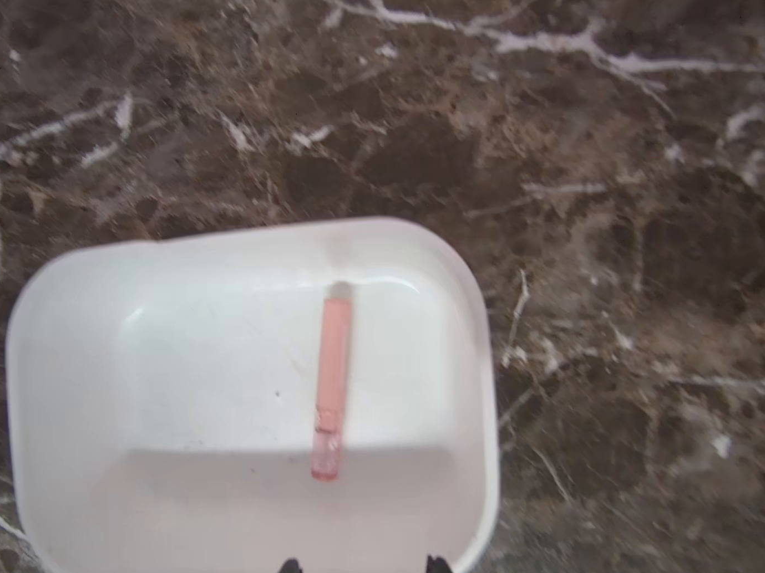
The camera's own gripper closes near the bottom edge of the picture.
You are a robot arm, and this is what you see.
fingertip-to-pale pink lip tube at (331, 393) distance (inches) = 5
